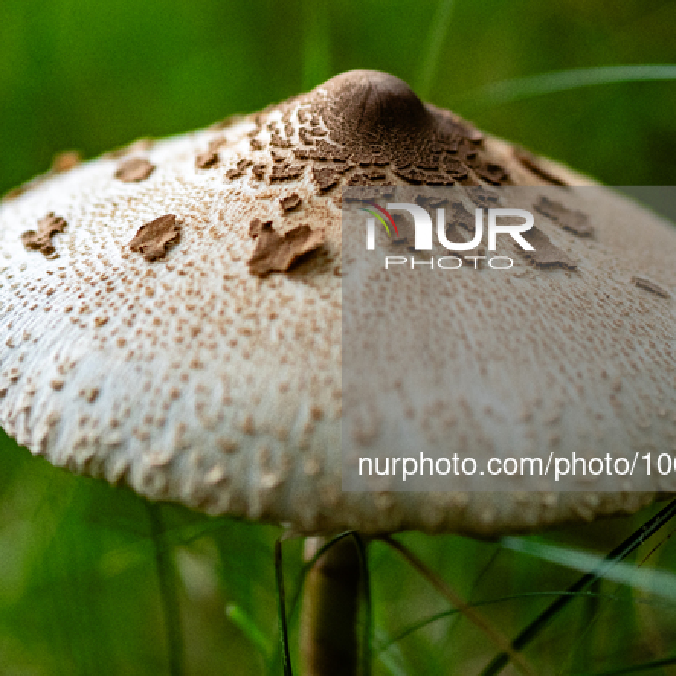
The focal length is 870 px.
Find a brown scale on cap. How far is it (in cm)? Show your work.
Position in the image: (280, 247)
Edges: (249, 258), (322, 235)
Span in the image = sqrt((322 - 249)^2 + (258 - 235)^2) = 77 px
Real span ≈ 1.3 cm
Depth = focal length * real span / span in the image = 870 * 1.3 / 77 = 14.7 cm
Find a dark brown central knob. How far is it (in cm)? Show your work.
Position in the image: (373, 109)
Edges: (327, 103), (432, 119)
Span in the image = sqrt((432 - 327)^2 + (119 - 103)^2) = 106 px
Real span ≈ 2.2 cm
Depth = focal length * real span / span in the image = 870 * 2.2 / 106 = 18.1 cm
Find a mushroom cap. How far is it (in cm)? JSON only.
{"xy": [254, 321], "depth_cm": 13.9}
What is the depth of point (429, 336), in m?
0.140
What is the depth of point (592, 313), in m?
0.153
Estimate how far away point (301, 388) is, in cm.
13.2
